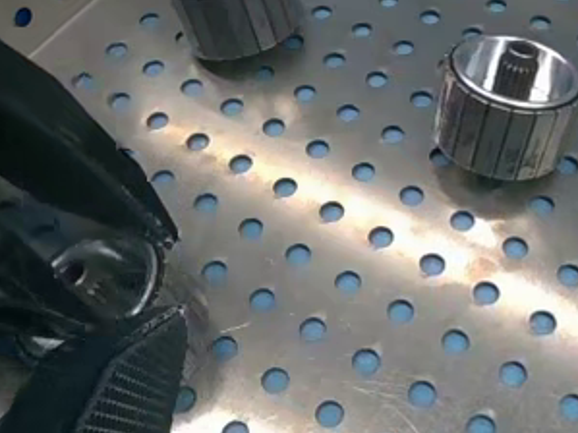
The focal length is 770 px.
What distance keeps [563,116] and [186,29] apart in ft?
0.37

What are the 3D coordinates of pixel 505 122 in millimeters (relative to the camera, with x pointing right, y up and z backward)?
(54, 23, -187)

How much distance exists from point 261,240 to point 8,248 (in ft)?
0.25

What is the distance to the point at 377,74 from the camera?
0.779 feet

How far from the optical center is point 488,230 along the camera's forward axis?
0.658 feet

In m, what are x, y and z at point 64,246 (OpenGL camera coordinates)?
(-0.055, -0.007, -0.192)

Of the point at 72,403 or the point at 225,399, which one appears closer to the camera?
the point at 72,403

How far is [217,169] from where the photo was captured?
0.22 metres

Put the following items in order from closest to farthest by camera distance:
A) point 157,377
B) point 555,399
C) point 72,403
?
point 72,403 < point 157,377 < point 555,399

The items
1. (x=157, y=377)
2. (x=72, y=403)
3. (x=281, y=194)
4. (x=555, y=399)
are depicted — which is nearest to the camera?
(x=72, y=403)

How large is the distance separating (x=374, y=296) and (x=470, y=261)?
1.07 inches

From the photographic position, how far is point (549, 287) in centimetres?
19.0

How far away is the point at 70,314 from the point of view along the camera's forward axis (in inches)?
5.79

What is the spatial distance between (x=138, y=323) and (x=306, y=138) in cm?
14.0

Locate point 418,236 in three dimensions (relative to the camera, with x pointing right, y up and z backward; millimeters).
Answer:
(35, -5, -202)

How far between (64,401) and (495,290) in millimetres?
139

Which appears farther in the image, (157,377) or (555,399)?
(555,399)

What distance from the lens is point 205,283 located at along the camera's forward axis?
0.654ft

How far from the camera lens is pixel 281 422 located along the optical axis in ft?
0.58

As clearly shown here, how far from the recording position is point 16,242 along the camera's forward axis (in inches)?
5.80

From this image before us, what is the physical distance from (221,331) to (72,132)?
61mm

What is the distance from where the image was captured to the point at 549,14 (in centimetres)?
24.4

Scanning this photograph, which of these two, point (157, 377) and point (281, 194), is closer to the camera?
point (157, 377)
